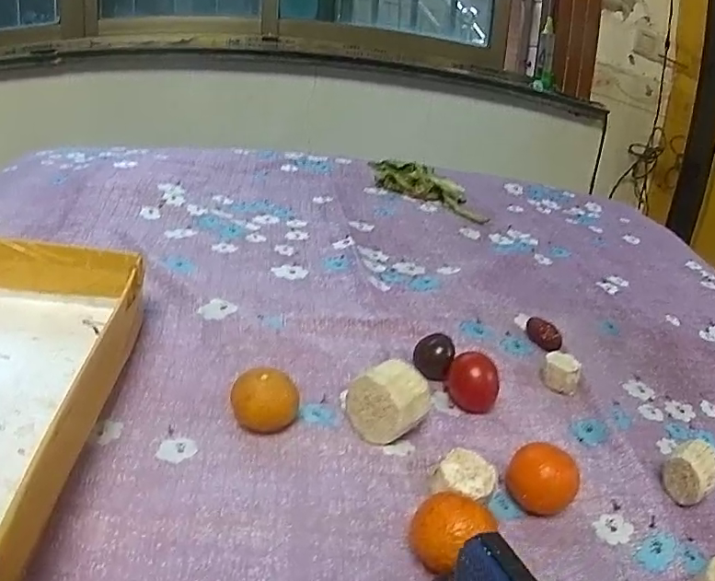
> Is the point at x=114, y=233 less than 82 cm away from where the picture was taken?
Yes.
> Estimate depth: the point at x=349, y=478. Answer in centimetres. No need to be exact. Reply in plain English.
The point at x=349, y=478 has a depth from the camera of 24 cm.
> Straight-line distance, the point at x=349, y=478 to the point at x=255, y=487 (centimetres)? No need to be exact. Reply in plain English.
The Euclidean distance from the point at x=349, y=478 to the point at x=255, y=487 measures 4 cm.
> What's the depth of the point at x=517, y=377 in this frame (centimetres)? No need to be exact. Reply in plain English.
The point at x=517, y=377 sits 34 cm from the camera.
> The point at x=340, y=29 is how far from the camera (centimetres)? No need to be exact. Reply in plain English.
Along the camera's viewing axis, the point at x=340, y=29 is 135 cm out.
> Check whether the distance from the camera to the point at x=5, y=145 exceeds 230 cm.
No.
